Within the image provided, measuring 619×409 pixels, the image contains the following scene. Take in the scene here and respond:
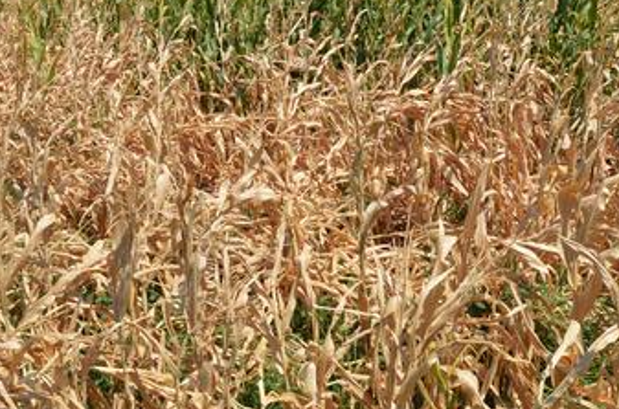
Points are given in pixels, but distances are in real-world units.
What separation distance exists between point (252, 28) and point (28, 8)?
7.00ft

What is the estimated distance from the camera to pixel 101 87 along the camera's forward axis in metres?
6.83

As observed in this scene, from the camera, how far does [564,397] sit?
3095 millimetres

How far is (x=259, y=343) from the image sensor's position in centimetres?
392

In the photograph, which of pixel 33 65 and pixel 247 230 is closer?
pixel 247 230

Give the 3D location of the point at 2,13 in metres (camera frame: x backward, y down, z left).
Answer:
(-9.07, -1.64, 2.63)

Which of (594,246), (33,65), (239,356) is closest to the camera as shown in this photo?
(239,356)

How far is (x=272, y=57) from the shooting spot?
660cm

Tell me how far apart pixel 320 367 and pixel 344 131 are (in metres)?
1.94

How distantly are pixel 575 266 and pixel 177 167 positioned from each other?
2058mm

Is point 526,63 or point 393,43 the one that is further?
point 393,43

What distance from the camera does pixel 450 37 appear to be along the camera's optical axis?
6.59 metres

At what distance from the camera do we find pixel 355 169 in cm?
371

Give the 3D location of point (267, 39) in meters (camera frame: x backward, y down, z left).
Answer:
(-7.44, -1.17, 0.30)

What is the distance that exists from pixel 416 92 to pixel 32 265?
7.90 feet

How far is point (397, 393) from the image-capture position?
3.16m

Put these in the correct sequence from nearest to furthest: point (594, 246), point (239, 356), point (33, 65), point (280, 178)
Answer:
point (239, 356) → point (594, 246) → point (280, 178) → point (33, 65)

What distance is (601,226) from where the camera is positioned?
384 centimetres

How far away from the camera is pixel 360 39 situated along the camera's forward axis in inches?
315

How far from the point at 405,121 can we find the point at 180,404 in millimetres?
2799

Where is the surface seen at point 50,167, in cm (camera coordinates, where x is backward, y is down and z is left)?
(-564, -20, 138)

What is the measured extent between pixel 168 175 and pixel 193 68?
132 inches

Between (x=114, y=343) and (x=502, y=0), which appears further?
(x=502, y=0)
